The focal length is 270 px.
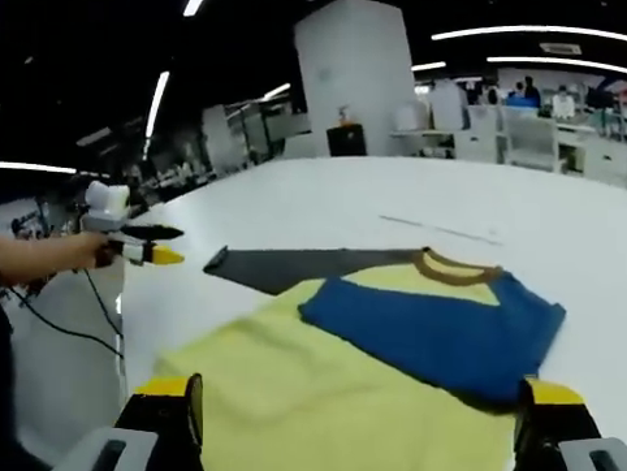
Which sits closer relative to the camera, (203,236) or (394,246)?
(394,246)

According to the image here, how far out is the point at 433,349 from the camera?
236 mm

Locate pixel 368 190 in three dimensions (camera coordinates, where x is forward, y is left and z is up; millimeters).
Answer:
(800, -161, 134)

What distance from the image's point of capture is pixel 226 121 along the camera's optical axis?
4854 millimetres

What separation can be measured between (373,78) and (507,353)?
3.232 m

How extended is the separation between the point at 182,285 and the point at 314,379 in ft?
1.244

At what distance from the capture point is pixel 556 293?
246 mm

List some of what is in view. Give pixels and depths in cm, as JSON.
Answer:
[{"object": "grey sleeve", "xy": [293, 269], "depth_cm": 46.3}, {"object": "brown collar", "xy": [455, 267], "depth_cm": 35.2}]

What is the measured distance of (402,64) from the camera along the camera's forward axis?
9.496ft

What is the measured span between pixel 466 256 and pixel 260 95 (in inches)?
219.71

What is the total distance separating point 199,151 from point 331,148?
2.955 metres

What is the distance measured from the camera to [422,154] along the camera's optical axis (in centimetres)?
295.0

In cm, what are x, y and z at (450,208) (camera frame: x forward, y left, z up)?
(55.8, -30.2, 6.3)

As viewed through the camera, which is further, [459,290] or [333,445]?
[459,290]

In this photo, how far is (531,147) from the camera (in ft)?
5.215

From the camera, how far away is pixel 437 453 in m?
0.144

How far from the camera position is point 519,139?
5.436 ft

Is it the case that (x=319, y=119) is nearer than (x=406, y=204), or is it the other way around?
(x=406, y=204)
